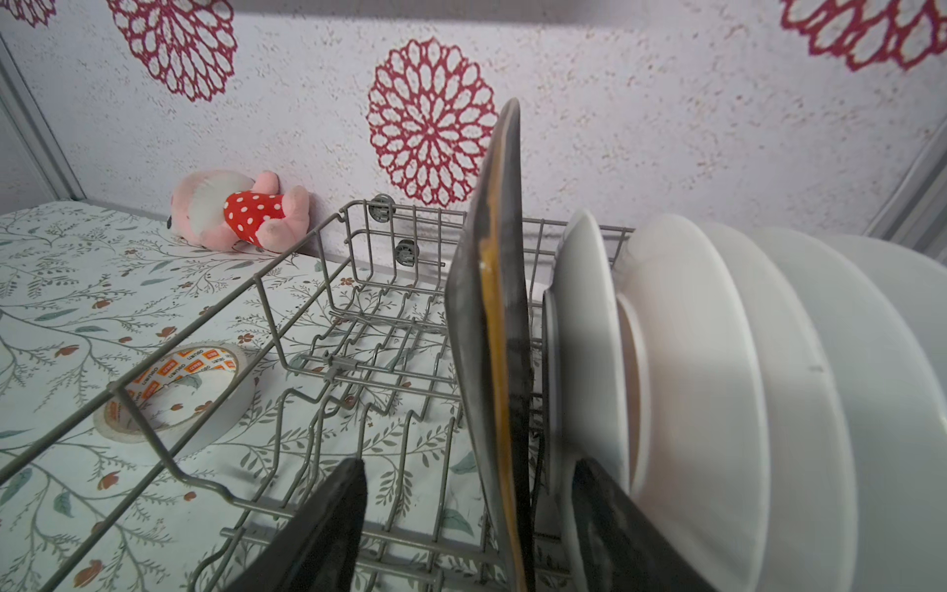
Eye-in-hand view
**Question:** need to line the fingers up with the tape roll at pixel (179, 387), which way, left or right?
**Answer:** Left

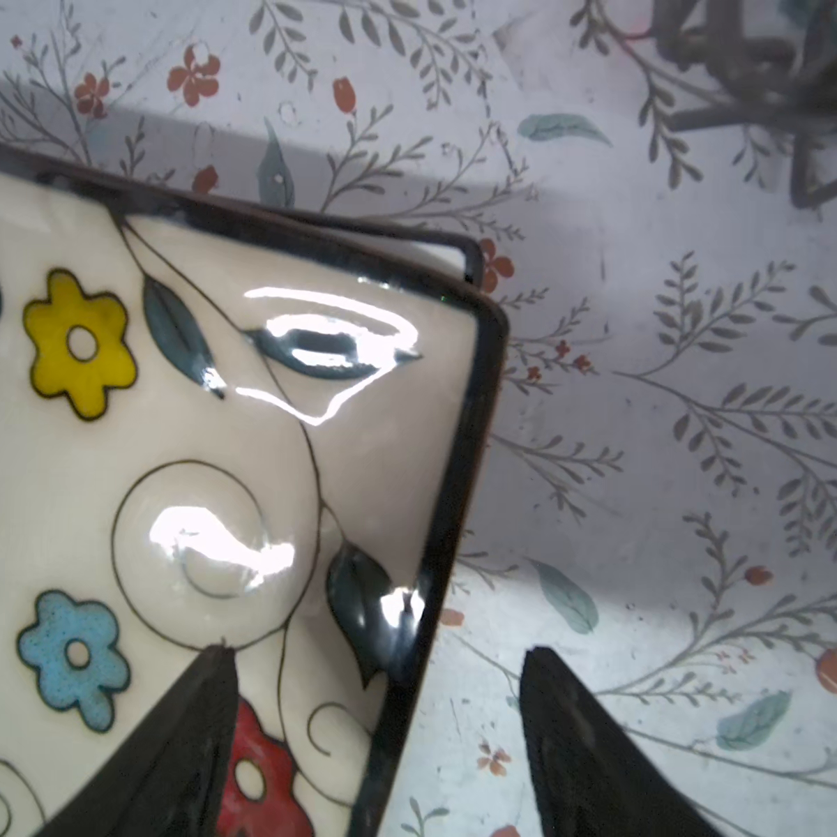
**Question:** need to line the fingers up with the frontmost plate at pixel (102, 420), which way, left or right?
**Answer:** Left

